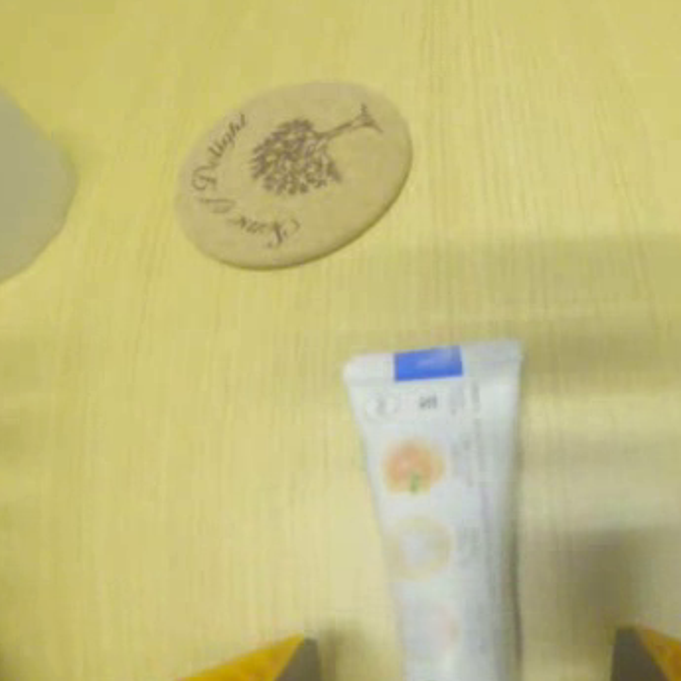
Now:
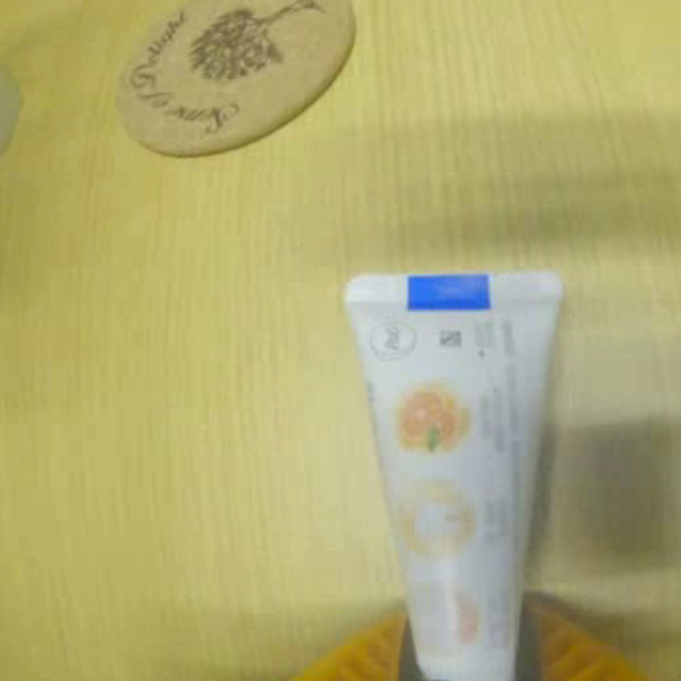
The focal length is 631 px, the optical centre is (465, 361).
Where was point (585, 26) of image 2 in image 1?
[620, 157]
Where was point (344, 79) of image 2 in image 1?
[400, 205]
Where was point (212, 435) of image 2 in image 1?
[265, 530]
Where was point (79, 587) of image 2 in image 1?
[122, 661]
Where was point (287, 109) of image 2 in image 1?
[345, 231]
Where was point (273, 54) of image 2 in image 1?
[332, 172]
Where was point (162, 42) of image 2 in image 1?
[223, 144]
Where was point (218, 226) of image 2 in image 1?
[276, 334]
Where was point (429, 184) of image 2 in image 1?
[477, 308]
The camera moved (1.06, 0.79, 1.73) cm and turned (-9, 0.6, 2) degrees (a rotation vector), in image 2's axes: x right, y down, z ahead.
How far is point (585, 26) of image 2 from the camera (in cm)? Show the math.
In image 1: (620, 157)
Lens distortion: too large to triangulate
Depth by eye ≈ 17.6 cm
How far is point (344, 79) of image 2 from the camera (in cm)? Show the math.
In image 1: (400, 205)
Lens distortion: too large to triangulate
Depth by eye ≈ 18.1 cm
